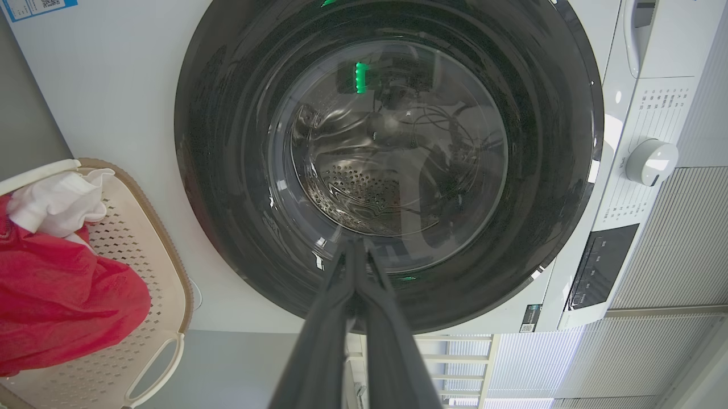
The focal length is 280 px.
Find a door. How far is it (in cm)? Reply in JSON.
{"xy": [227, 170], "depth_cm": 31.4}
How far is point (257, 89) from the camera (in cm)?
27.4
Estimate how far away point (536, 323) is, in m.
0.419
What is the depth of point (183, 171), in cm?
31.7
